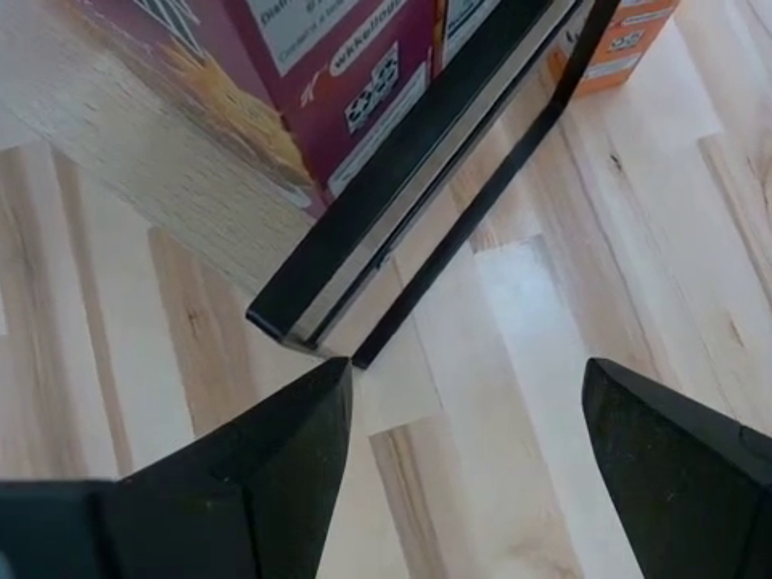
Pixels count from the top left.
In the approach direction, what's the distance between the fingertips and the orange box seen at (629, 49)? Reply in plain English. Approximately 22.2 centimetres.
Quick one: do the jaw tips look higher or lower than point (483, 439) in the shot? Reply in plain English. In the shot, the jaw tips appear higher than point (483, 439).
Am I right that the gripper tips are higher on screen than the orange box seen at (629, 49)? No.
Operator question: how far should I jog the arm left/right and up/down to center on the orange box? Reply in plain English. Correction is 10.4 centimetres to the right and 8.1 centimetres up.
